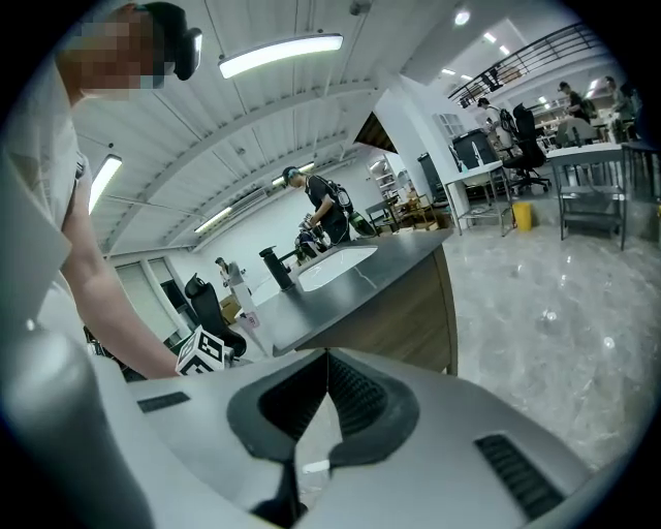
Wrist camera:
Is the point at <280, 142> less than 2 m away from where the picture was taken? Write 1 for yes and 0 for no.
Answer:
0
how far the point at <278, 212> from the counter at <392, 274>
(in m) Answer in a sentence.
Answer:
The distance of the point at <278, 212> from the counter at <392, 274> is about 4.13 m.
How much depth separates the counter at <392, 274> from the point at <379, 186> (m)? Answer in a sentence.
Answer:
The depth gap between the counter at <392, 274> and the farther point at <379, 186> is 3.93 m.
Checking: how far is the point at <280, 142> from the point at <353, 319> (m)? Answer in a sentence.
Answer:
The point at <353, 319> lies at a distance from the point at <280, 142> of about 3.48 m.
